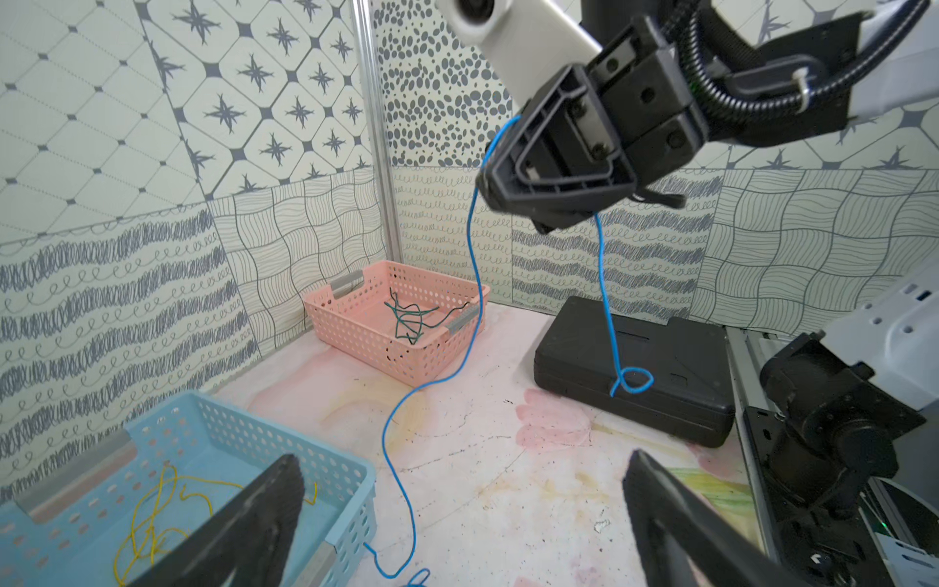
> Am I to the right of the blue basket at pixel 285,432, meaning I should slide left?
(a) Yes
(b) No
a
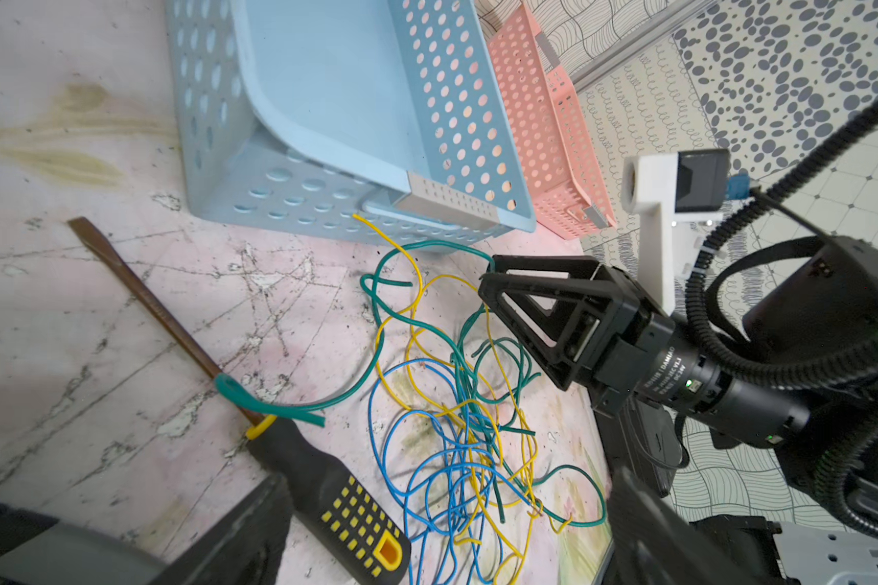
> Am I to the right of the screwdriver, meaning I should slide left?
(a) No
(b) Yes
b
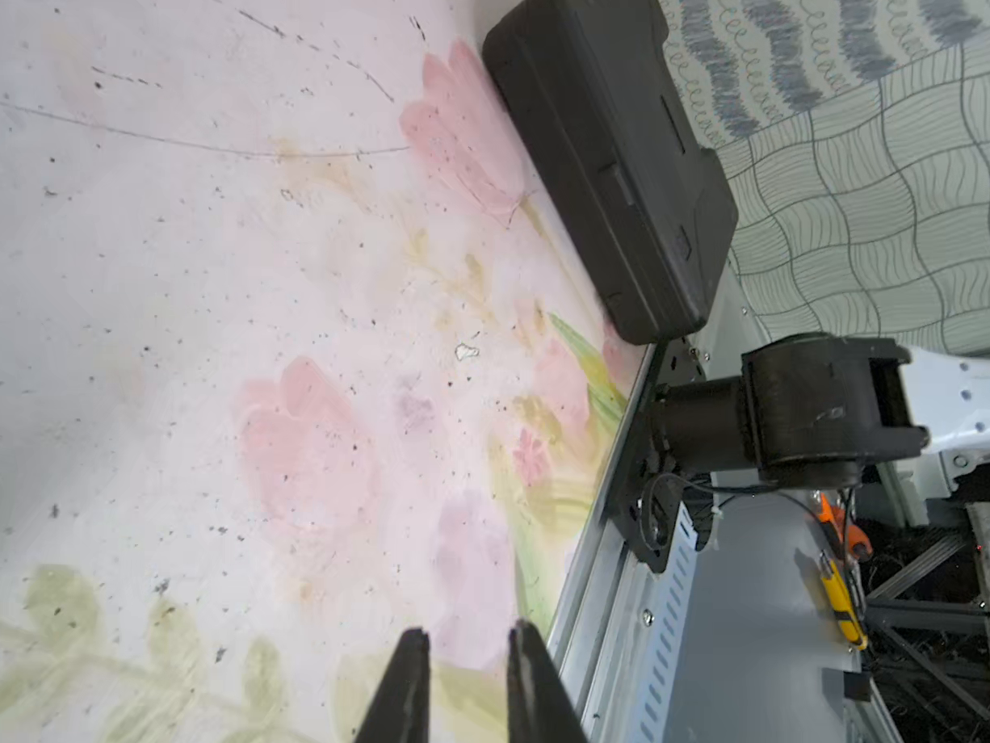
> Am I to the right of the black block at pixel 611,147, meaning I should slide left?
(a) Yes
(b) No
b
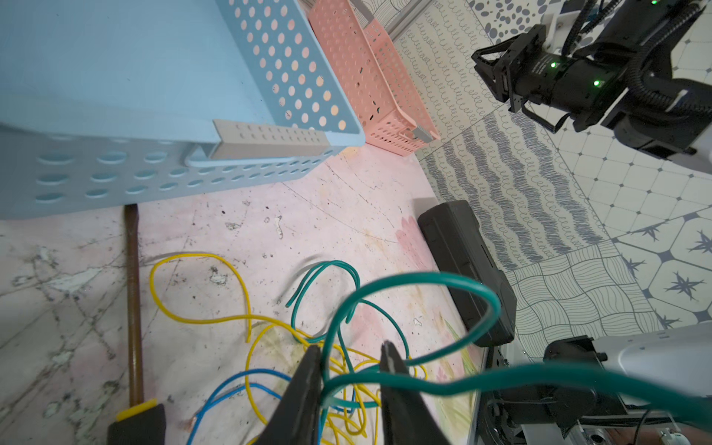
> Am I to the right of the screwdriver at pixel 132,308, meaning I should slide left?
(a) No
(b) Yes
b
